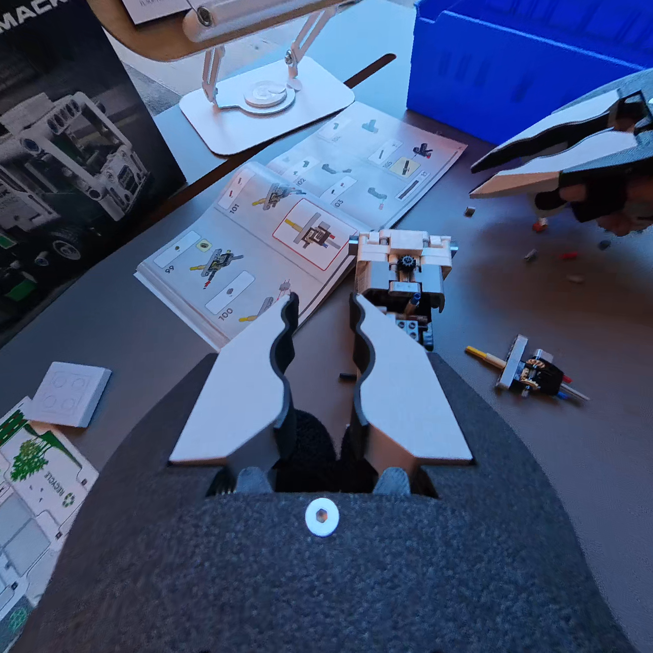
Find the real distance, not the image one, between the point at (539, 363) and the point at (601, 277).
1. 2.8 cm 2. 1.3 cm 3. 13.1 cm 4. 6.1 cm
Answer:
3.
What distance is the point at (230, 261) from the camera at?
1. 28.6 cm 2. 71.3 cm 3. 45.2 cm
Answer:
1.
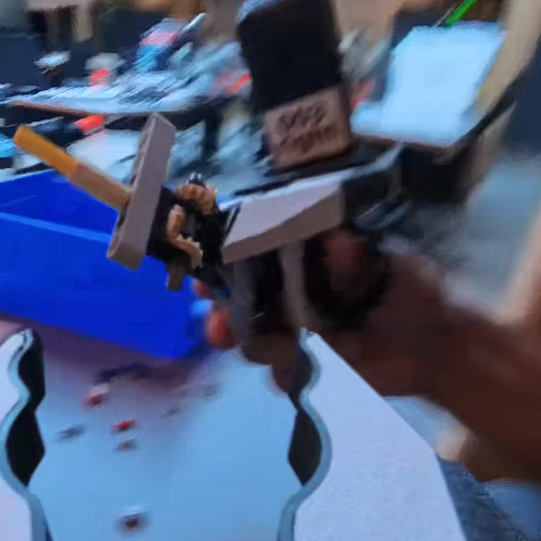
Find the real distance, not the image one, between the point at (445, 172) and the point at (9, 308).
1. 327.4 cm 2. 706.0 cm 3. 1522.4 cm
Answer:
1.
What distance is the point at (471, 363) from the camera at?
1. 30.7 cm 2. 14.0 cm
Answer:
1.
